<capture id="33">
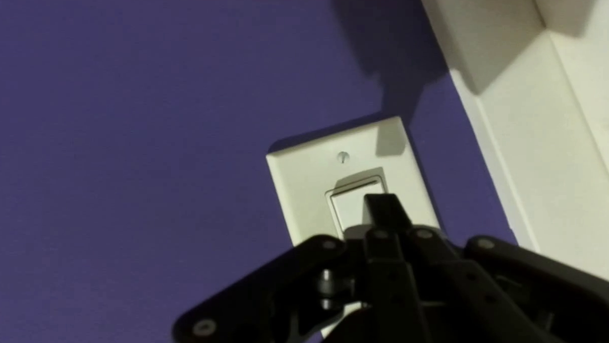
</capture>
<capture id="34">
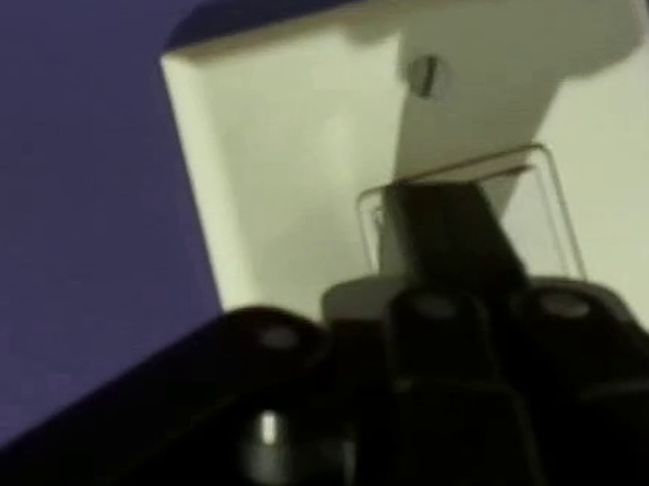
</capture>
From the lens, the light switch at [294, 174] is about one hundred eighty-one millimetres away.
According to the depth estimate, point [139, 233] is one hundred seventy-nine millimetres from the camera.
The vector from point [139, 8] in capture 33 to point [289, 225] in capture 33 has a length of one hundred forty-six millimetres.
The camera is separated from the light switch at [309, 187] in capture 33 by two hundred five millimetres.
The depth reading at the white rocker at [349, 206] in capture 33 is two hundred six millimetres.
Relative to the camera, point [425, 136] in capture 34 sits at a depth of one hundred eighty-four millimetres.
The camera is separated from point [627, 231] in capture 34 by one hundred ninety millimetres.
